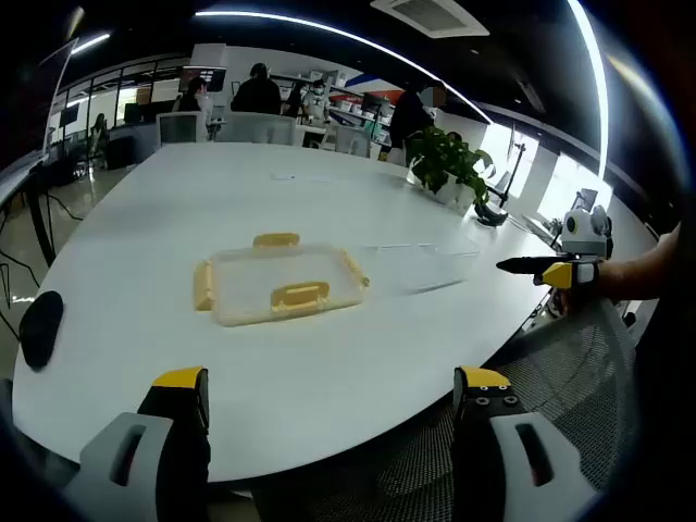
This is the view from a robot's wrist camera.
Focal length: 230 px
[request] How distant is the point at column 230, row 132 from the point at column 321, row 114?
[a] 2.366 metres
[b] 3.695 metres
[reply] b
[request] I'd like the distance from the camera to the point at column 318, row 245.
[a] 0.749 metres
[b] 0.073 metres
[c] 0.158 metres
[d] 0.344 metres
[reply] d
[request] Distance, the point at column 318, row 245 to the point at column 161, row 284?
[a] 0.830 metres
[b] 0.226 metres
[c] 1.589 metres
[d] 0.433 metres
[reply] b
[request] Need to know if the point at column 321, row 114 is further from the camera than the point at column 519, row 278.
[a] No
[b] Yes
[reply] b
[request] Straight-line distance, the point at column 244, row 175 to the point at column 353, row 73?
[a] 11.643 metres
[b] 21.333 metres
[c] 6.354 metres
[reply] c
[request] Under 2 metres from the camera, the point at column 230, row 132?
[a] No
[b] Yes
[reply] b
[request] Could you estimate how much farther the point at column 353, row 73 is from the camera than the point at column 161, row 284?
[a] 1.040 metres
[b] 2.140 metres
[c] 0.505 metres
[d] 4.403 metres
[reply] d
